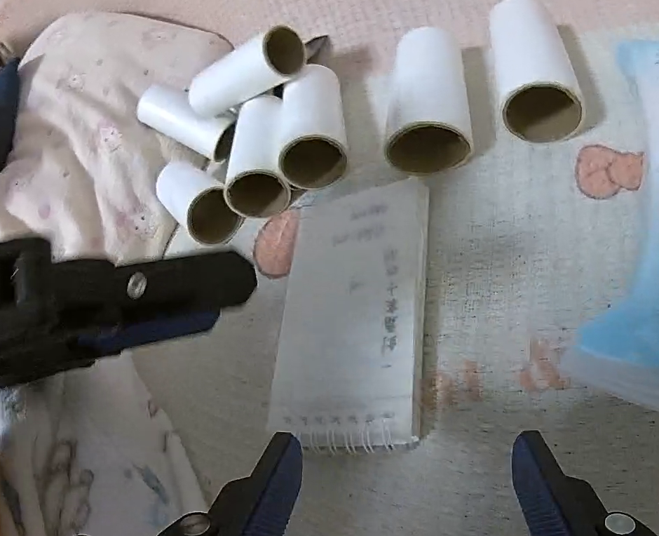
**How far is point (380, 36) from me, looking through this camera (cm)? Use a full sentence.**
The range from the camera to point (380, 36) is 30.6 cm.

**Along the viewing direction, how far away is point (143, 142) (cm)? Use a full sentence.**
Point (143, 142) lies at roughly 34.5 cm from the camera.

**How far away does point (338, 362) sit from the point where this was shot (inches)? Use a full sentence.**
Point (338, 362) lies at roughly 6.9 in from the camera.

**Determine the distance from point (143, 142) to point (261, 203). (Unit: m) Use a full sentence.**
Point (143, 142) and point (261, 203) sit about 0.168 m from each other.

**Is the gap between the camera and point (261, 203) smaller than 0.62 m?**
yes

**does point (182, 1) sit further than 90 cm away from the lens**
no

